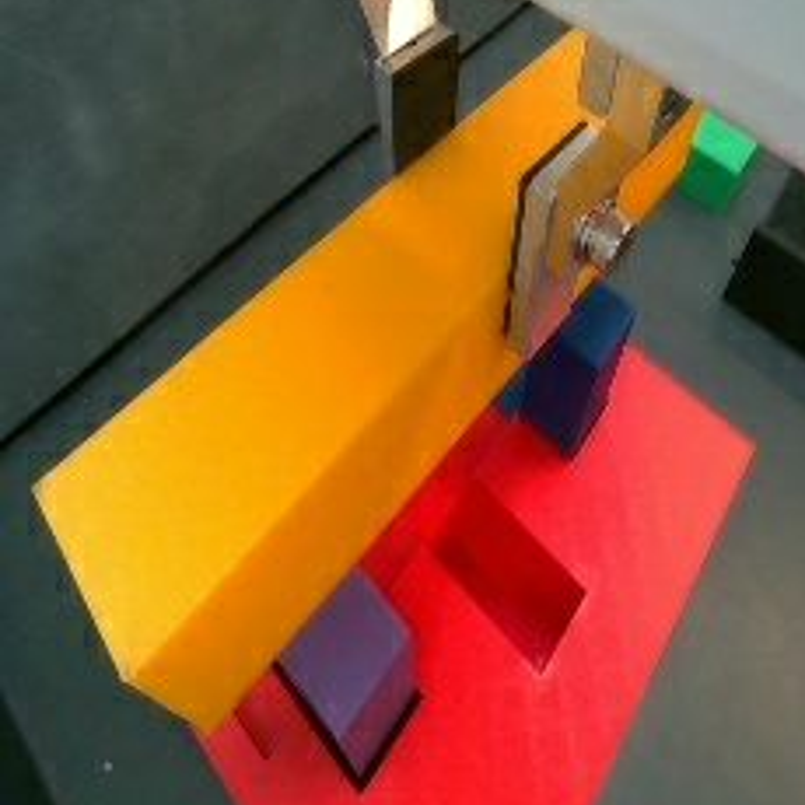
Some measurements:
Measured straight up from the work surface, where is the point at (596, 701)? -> 2.1 inches
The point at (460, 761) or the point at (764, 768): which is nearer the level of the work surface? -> the point at (764, 768)
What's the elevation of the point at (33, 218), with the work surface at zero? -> 2.3 inches
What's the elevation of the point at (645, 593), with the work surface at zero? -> 2.1 inches
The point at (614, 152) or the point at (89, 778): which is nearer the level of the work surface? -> the point at (89, 778)
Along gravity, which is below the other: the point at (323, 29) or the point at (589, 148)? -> the point at (323, 29)
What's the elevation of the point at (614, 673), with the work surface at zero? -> 2.1 inches
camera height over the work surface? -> 10.9 inches
